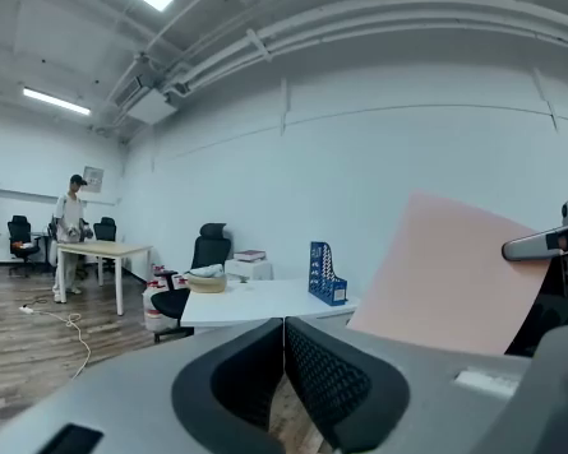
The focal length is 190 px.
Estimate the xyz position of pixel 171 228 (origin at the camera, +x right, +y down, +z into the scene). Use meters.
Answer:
(-1.651, 0.037, 2.620)

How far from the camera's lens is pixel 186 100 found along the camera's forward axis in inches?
107.33

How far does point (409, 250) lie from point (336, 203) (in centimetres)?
128.5

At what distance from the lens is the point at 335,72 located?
1561 mm

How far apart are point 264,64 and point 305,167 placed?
1615mm

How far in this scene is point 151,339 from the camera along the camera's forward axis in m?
1.537

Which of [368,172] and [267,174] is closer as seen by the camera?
[368,172]

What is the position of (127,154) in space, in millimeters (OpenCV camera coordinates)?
(-3960, -1782, 3906)

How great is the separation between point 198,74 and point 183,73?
0.198m

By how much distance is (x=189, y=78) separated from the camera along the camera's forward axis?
1.754m

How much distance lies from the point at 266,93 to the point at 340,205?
156.9 cm

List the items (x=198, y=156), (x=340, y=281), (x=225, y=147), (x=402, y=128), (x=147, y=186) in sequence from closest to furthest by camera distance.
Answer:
(x=340, y=281), (x=402, y=128), (x=225, y=147), (x=198, y=156), (x=147, y=186)

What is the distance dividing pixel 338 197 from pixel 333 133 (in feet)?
1.876

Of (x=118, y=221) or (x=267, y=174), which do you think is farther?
(x=118, y=221)

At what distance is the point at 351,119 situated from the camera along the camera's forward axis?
1460mm

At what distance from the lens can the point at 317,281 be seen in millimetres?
1107

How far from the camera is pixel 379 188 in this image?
1.354m

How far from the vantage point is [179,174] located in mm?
2598

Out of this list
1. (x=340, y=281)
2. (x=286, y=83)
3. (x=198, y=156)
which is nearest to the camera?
(x=340, y=281)

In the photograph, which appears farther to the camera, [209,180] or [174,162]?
[174,162]

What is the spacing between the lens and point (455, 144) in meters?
1.078

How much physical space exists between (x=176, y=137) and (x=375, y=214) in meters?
3.128

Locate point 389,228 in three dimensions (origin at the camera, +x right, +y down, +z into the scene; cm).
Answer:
(77.5, 1.8, 131.0)
